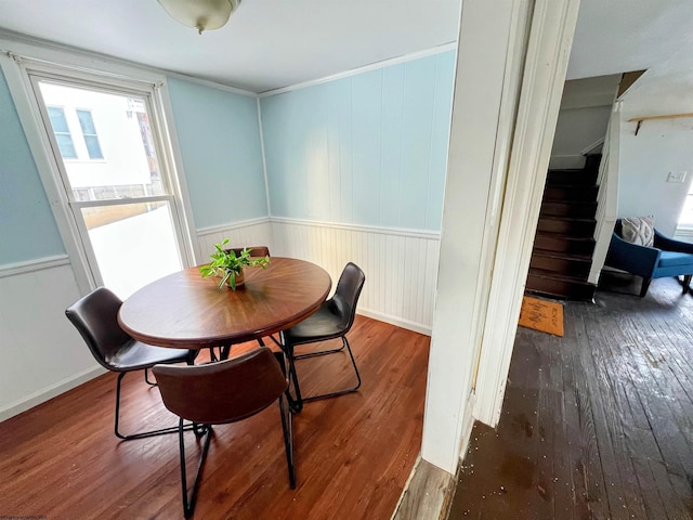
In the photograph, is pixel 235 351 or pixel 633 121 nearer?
pixel 235 351

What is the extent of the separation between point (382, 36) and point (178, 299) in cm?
202

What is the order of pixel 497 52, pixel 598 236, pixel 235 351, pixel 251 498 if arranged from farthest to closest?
pixel 598 236 → pixel 235 351 → pixel 251 498 → pixel 497 52

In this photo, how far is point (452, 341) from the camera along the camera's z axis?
1068 mm

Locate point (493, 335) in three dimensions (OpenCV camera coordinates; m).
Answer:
(0.75, 0.39, 1.37)

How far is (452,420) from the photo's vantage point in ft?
3.84

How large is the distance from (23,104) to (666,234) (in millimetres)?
6735

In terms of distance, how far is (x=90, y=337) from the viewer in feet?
4.26

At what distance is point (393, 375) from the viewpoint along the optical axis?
1951 mm

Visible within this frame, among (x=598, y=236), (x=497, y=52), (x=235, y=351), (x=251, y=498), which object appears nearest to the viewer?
(x=497, y=52)

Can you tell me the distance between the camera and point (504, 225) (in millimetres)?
1194

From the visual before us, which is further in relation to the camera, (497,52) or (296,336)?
(296,336)

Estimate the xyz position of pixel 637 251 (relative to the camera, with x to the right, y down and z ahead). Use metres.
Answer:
(3.31, -0.09, 3.03)

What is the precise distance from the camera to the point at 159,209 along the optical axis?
2.38m

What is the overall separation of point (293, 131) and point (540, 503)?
3.18 metres

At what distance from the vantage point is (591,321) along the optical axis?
8.36ft

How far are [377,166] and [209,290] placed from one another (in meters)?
1.66

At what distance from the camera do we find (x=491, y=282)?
1290mm

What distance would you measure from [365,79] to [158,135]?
1.82 meters

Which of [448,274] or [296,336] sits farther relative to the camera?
[296,336]

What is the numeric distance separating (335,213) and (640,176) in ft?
14.0

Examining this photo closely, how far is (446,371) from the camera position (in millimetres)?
1117

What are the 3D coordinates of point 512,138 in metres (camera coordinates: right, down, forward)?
(0.67, -0.49, 1.08)
